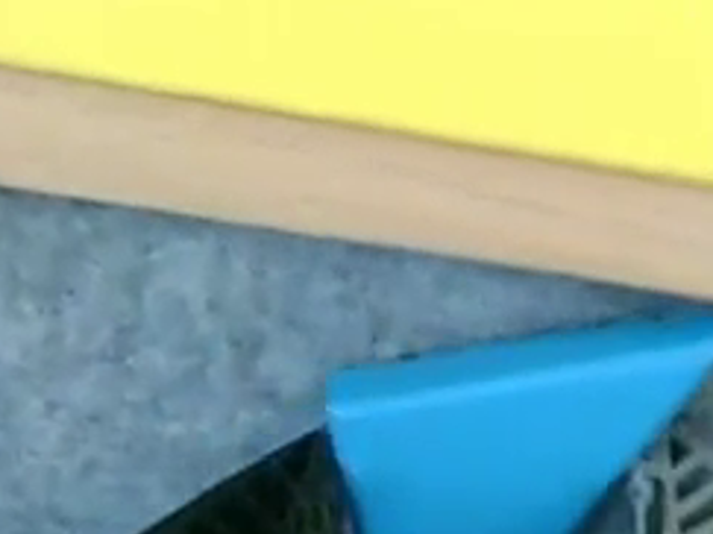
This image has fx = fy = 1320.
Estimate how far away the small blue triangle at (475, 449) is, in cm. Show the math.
True span ≈ 2.2 cm
Endpoints: (375, 364), (574, 533)
Span in pixels = √((574 - 375)² + (533 - 364)²) = 261 px
Distance from the camera = focal length × true span / span in pixels = 1320 × 2.2 / 261 = 11.1 cm
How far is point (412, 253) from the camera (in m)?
0.11
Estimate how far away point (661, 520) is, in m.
0.10
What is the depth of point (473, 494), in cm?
11.0
